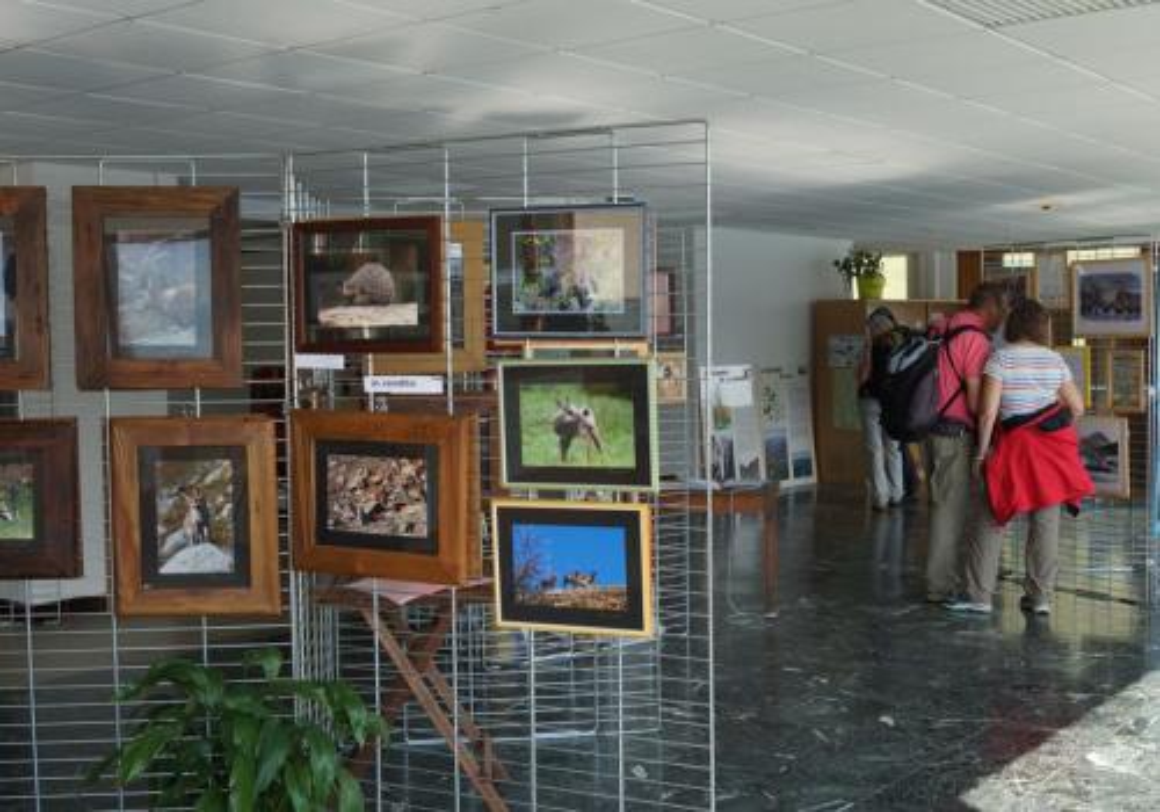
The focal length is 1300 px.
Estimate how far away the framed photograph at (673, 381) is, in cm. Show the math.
Endpoints: (670, 351), (673, 405)
Actual size ≈ 22.9 cm
Size in pixels = √((673 − 670)² + (405 − 351)²) = 54 px
Distance = focal length × actual size / size in pixels = 1300 × 22.9 / 54 = 551.3 cm
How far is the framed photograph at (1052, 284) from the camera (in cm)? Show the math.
Endpoints: (1052, 251), (1052, 309)
Actual size ≈ 34.4 cm
Size in pixels = 309 − 251 = 58 px
Distance = focal length × actual size / size in pixels = 1300 × 34.4 / 58 = 771.0 cm
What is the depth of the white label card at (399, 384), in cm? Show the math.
Endpoints: (363, 385), (444, 385)
Actual size ≈ 20.3 cm
Size in pixels = 444 − 363 = 81 px
Distance = focal length × actual size / size in pixels = 1300 × 20.3 / 81 = 325.8 cm
